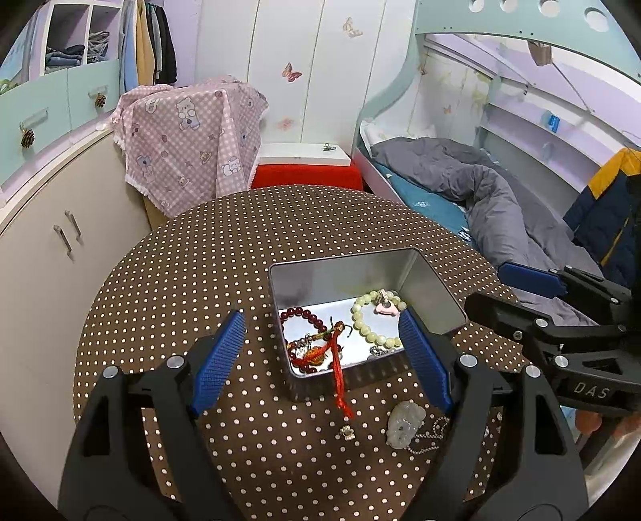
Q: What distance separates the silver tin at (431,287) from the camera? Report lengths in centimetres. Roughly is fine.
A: 21
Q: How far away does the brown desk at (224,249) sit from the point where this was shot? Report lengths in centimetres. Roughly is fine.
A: 29
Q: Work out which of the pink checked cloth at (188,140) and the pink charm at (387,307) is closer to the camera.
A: pink charm
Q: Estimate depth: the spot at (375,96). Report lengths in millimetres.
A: 1423
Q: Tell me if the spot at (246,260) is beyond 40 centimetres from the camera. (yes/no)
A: No
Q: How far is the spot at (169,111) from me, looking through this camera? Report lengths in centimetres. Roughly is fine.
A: 68
